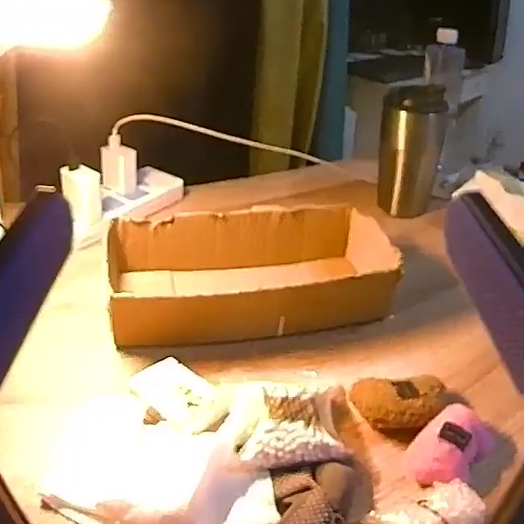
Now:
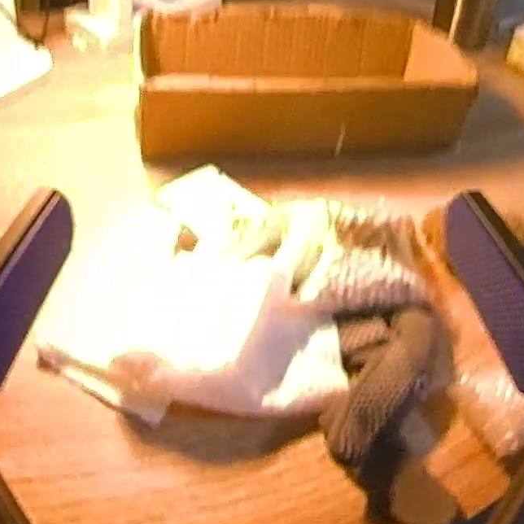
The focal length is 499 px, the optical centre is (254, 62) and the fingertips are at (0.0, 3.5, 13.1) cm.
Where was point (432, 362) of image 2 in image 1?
[347, 502]
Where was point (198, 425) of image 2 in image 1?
out of view
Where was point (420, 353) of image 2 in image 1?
[335, 497]
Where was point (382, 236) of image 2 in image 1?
[308, 409]
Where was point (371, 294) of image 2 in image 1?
[297, 454]
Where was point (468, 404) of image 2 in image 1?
out of view
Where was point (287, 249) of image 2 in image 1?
[229, 424]
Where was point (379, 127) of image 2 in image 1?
[314, 311]
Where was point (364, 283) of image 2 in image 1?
[291, 446]
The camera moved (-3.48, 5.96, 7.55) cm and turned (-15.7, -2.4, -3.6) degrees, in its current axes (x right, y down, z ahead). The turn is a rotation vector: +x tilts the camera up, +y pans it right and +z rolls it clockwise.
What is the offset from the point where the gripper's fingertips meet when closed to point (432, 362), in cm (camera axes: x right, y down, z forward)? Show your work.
In image 1: (347, 502)
Lens distortion: too large to triangulate
Depth: about 20.3 cm
Right of the camera: about 8.8 cm
Down from the camera: about 14.8 cm
From the fingertips = (right, down, depth) - fingertips = (8.8, 14.8, 20.3) - (0.0, 3.5, 13.1) = (8.8, 11.3, 7.2) cm
Between the fingers? no
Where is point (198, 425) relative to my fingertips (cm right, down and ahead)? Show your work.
In image 1: out of view, so can't triangulate
Depth: about 18.0 cm
Right of the camera: about -2.5 cm
Down from the camera: about 16.4 cm
From the fingertips = (right, down, depth) - fingertips = (-2.5, 16.4, 18.0) - (0.0, 3.5, 13.1) = (-2.5, 12.9, 4.9) cm
Between the fingers? no
